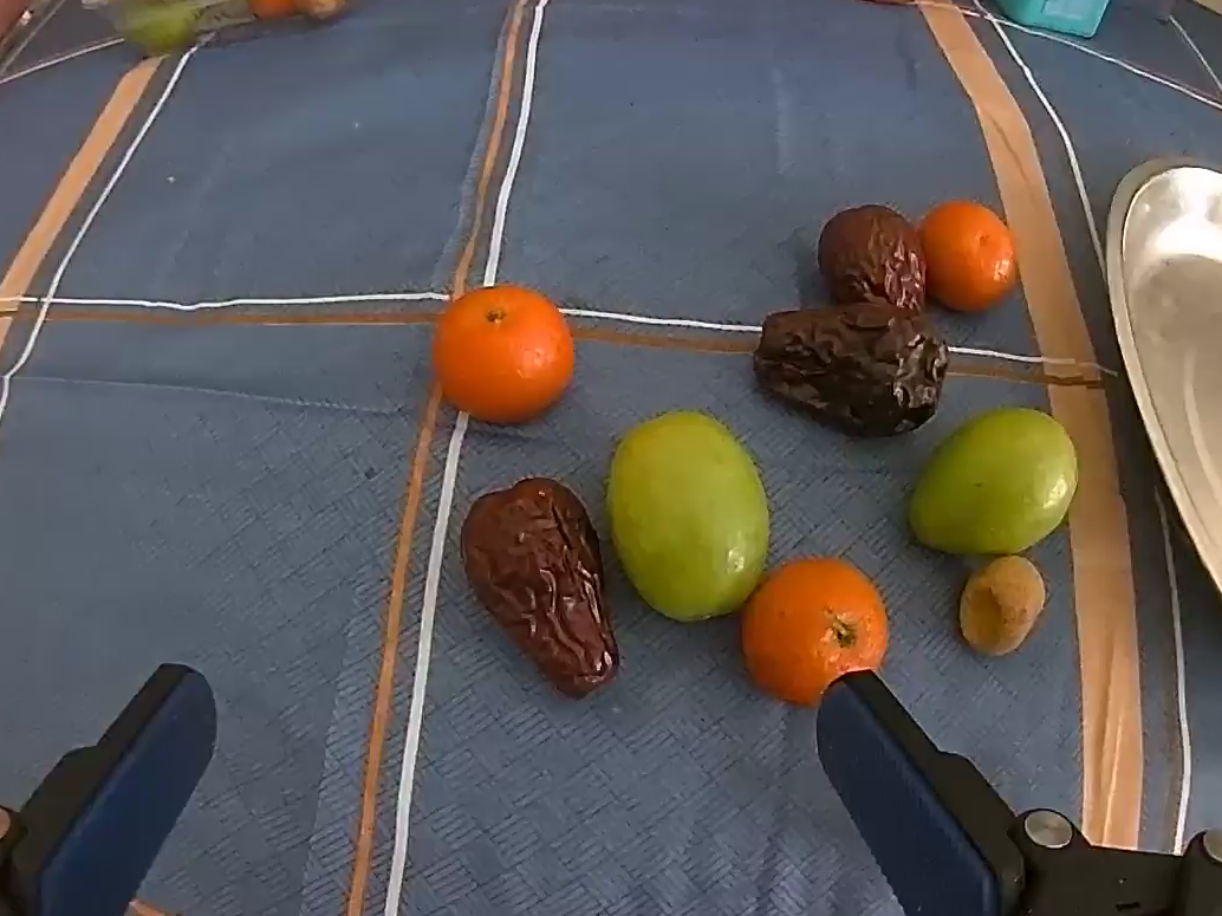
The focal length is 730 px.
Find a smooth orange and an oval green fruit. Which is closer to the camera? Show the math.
Smooth orange: pixel (500, 343), depth ~ 18.9 cm
Oval green fruit: pixel (684, 481), depth ~ 16.3 cm
Compare the depths: 16.3 < 18.9
Answer: oval green fruit
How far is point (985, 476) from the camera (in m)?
0.155
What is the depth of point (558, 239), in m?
0.235
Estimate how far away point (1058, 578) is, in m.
0.165
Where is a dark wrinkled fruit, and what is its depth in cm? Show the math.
Pixel: (533, 556)
Endpoints: (507, 490), (585, 694)
Size in the image = sqrt((585 - 507)**2 + (694 - 490)**2) = 218 px
Real size ~ 5.2 cm
Distance from the camera = focal length * real size / size in the image = 730 * 5.2 / 218 = 17.4 cm
